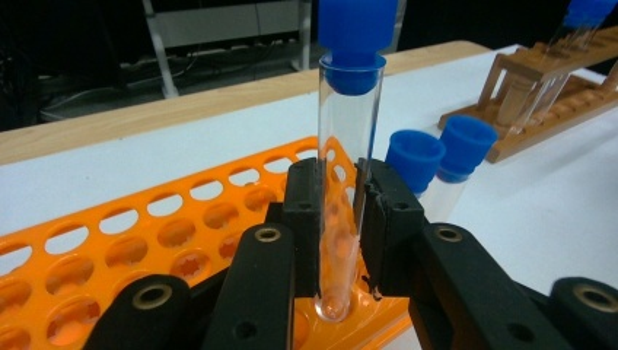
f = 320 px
### Should the photographer's focus distance for the blue cap at 414,153 be set nearer or farther compared with that for the blue-capped test tube at 357,21?
Options: nearer | farther
farther

### If a cord tied at the lens exactly reached the blue cap at 414,153, would it be too short for the blue-capped test tube at 357,21?
Options: yes | no
no

### Looking from the bottom of the picture upward, is the blue cap at 414,153 seen later than the blue-capped test tube at 357,21?
Options: yes | no
no

### In standard image coordinates, where y grows downward, which of the blue-capped test tube at 357,21 or the blue cap at 414,153 has the smaller y value?
Options: the blue-capped test tube | the blue cap
the blue-capped test tube

